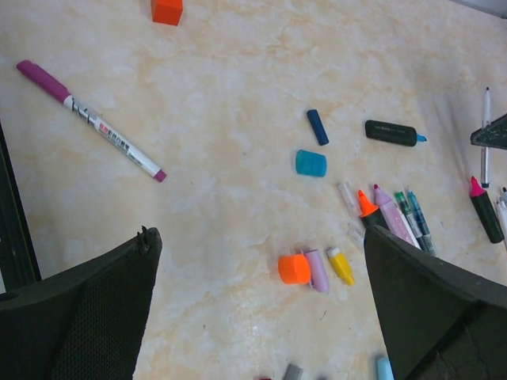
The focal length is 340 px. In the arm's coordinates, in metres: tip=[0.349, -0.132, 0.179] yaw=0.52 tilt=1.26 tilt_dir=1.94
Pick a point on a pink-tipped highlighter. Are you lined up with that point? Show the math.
Pink-tipped highlighter: at (31, 70)
Spot straight below the gripper: (180, 273)
Error right in the image ~ -0.136 m
Error up in the image ~ 0.147 m
Image right, in the arm's axes = (cos(yaw), sin(yaw)) = (cos(0.52), sin(0.52)) = (0.868, 0.497)
Image up, in the arm's axes = (-sin(yaw), cos(yaw)) = (-0.497, 0.868)
Move = error right * image right + error up * image up = -0.136 * (0.868, 0.497) + 0.147 * (-0.497, 0.868) = (-0.191, 0.060) m
New position = tip + move = (0.349, -0.132) + (-0.191, 0.060) = (0.158, -0.072) m
Length of the move = sqrt((-0.191)**2 + 0.060**2) = 0.200 m
Lined up (within 0.02 m)? 0.200 >= 0.02, so no
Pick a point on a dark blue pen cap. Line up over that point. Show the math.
Dark blue pen cap: at (314, 116)
Spot straight below the gripper: (180, 273)
Error right in the image ~ 0.131 m
Error up in the image ~ 0.178 m
Image right, in the arm's axes = (cos(yaw), sin(yaw)) = (cos(0.52), sin(0.52)) = (0.868, 0.497)
Image up, in the arm's axes = (-sin(yaw), cos(yaw)) = (-0.497, 0.868)
Move = error right * image right + error up * image up = 0.131 * (0.868, 0.497) + 0.178 * (-0.497, 0.868) = (0.025, 0.220) m
New position = tip + move = (0.349, -0.132) + (0.025, 0.220) = (0.374, 0.088) m
Length of the move = sqrt(0.025**2 + 0.220**2) = 0.221 m
Lined up already (within 0.02 m)? 0.221 >= 0.02, so no
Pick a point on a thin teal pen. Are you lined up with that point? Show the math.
Thin teal pen: at (421, 221)
Spot straight below the gripper: (180, 273)
Error right in the image ~ 0.290 m
Error up in the image ~ 0.077 m
Image right, in the arm's axes = (cos(yaw), sin(yaw)) = (cos(0.52), sin(0.52)) = (0.868, 0.497)
Image up, in the arm's axes = (-sin(yaw), cos(yaw)) = (-0.497, 0.868)
Move = error right * image right + error up * image up = 0.290 * (0.868, 0.497) + 0.077 * (-0.497, 0.868) = (0.213, 0.211) m
New position = tip + move = (0.349, -0.132) + (0.213, 0.211) = (0.562, 0.079) m
Length of the move = sqrt(0.213**2 + 0.211**2) = 0.300 m
Lined up (within 0.02 m)? 0.300 >= 0.02, so no
